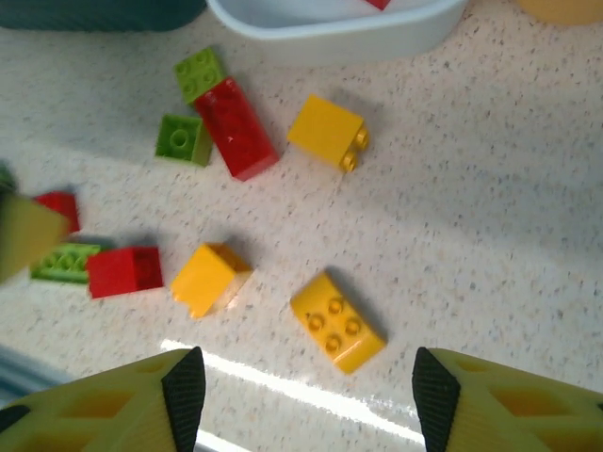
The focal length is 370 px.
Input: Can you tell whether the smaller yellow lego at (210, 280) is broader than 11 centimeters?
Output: no
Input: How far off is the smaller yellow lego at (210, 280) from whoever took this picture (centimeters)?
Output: 23.5
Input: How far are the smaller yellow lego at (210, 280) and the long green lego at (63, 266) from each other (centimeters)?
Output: 13.9
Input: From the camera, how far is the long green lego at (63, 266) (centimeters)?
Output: 28.7
